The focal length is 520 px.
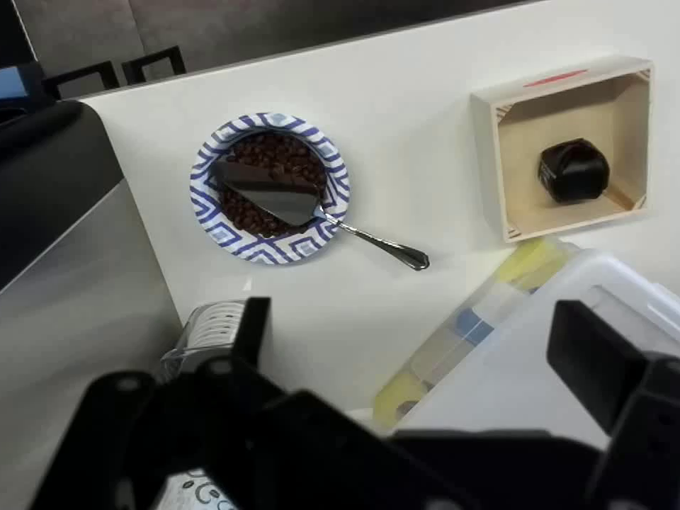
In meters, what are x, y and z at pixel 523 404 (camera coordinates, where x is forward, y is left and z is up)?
(0.507, -0.174, -0.143)

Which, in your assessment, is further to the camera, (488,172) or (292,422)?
(488,172)

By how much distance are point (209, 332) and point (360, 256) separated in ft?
0.583

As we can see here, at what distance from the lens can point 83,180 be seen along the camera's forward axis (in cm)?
43.9

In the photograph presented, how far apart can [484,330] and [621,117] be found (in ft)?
0.767

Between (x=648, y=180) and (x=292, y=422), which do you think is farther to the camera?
(x=648, y=180)

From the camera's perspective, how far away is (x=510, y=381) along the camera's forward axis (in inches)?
19.44

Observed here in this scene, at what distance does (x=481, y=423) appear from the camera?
517 mm

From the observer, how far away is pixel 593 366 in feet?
0.459

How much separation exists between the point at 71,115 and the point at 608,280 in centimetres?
48.1

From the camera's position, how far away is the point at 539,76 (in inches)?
19.04

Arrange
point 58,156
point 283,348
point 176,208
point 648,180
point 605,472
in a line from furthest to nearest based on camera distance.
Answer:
1. point 283,348
2. point 176,208
3. point 648,180
4. point 58,156
5. point 605,472

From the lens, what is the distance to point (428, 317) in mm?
599

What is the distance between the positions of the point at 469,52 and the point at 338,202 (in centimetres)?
17.8

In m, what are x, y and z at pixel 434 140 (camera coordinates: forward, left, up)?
(0.509, -0.091, 0.111)

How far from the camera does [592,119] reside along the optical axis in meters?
0.504

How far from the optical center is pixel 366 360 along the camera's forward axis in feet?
2.046

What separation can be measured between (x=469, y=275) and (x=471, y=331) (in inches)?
2.62

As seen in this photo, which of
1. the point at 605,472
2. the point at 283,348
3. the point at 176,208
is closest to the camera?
the point at 605,472

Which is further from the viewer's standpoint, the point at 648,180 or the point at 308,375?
the point at 308,375

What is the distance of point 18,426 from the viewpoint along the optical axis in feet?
1.036

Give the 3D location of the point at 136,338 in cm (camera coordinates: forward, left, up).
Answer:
(48.4, 19.4, -7.9)

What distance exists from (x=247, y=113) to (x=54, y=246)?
212 mm
